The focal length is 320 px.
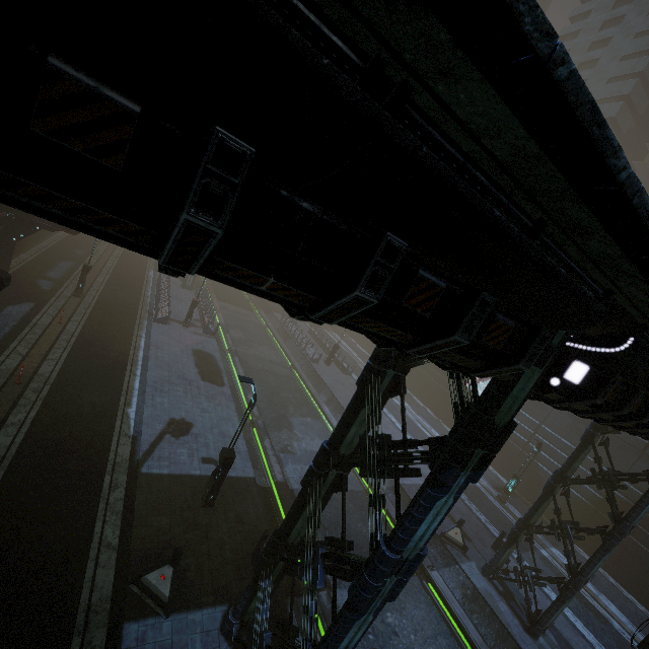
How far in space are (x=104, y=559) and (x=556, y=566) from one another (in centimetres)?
2480

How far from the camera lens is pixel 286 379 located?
2953cm

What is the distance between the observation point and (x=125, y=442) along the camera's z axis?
44.9 ft

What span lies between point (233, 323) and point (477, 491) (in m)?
27.9

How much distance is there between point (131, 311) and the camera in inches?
985

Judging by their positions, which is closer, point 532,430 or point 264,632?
point 264,632

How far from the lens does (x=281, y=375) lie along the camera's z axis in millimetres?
29828

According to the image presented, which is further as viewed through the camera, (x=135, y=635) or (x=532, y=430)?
(x=532, y=430)

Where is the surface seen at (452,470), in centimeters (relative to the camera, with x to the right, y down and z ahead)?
(208, 235, 525)

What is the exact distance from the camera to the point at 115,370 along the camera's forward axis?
696 inches

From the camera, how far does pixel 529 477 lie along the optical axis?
27.7m

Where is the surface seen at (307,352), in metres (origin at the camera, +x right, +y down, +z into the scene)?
(-1.80, 3.00, 34.94)

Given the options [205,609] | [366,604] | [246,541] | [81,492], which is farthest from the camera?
[246,541]

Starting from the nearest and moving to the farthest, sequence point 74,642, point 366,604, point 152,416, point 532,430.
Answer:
point 366,604
point 74,642
point 152,416
point 532,430

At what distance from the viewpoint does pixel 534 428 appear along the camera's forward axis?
2822cm

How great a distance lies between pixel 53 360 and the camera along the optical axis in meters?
16.2

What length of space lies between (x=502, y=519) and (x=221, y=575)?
66.3 feet

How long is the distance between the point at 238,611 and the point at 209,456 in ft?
23.1

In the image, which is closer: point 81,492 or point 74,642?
point 74,642

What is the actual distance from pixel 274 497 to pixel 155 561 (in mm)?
6520

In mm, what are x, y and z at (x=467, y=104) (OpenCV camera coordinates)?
(948, -1451, 2145)

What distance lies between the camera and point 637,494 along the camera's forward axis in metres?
22.2

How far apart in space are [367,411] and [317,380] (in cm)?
2327
